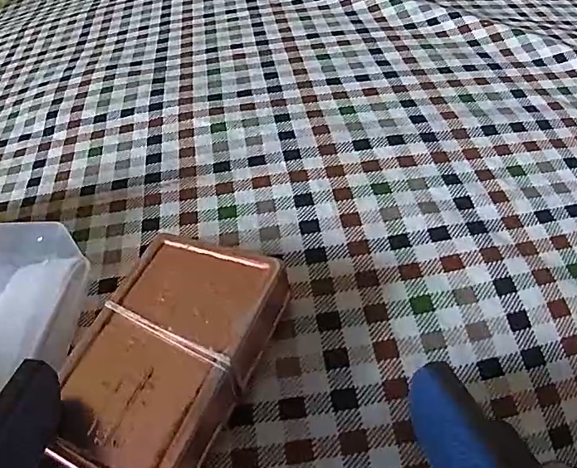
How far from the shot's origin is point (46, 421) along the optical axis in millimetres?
100

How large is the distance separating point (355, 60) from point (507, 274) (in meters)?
0.134

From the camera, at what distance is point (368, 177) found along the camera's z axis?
0.179 metres

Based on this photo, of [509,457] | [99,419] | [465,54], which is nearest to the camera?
[509,457]

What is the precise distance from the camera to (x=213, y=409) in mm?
113

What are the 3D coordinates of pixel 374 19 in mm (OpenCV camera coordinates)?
(50, -118, 264)

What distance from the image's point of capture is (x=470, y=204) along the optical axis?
0.547 feet

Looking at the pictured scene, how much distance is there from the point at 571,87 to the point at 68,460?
0.247m

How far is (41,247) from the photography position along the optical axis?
0.141m

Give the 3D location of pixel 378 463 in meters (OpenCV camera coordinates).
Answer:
(0.022, 0.055, 0.112)

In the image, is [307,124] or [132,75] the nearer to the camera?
[307,124]

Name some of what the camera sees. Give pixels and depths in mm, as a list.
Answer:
- brown case [168,371]: 117 mm

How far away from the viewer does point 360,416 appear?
121mm

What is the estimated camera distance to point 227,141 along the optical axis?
7.85 inches

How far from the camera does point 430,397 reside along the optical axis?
0.338ft

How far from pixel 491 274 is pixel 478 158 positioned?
0.054 metres

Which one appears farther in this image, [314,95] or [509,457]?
[314,95]

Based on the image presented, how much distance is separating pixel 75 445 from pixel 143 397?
0.068 feet
